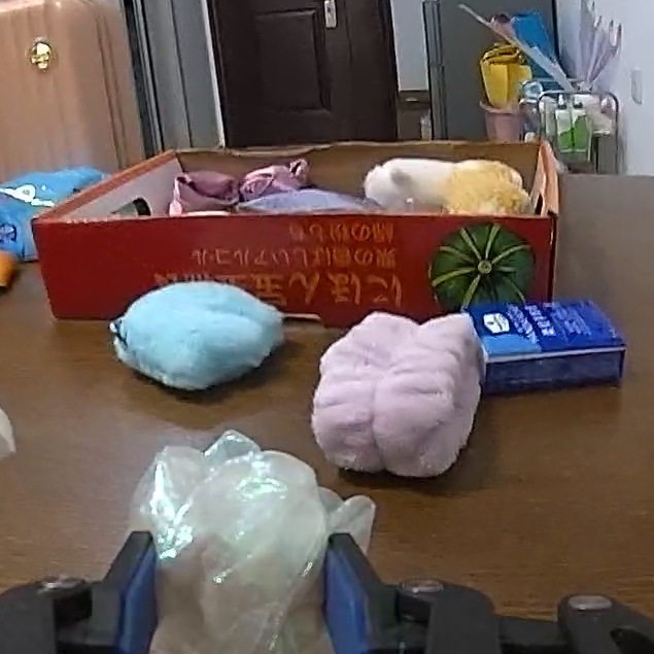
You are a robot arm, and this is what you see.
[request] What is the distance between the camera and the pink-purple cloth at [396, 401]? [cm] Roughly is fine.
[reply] The distance from the camera to the pink-purple cloth at [396, 401] is 28 centimetres.
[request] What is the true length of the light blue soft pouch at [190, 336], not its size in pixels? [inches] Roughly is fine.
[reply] The span of the light blue soft pouch at [190, 336] along its longest direction is 4 inches.
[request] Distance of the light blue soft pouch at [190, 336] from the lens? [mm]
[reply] The light blue soft pouch at [190, 336] lies at roughly 377 millimetres from the camera.
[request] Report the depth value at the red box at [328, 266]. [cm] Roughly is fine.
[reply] The red box at [328, 266] appears at a camera distance of 42 centimetres.
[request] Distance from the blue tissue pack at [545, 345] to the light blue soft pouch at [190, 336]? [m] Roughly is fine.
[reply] The light blue soft pouch at [190, 336] and the blue tissue pack at [545, 345] are 0.17 metres apart.
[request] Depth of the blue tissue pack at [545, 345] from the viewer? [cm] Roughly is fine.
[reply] From the viewpoint of this photo, the blue tissue pack at [545, 345] is 34 centimetres away.
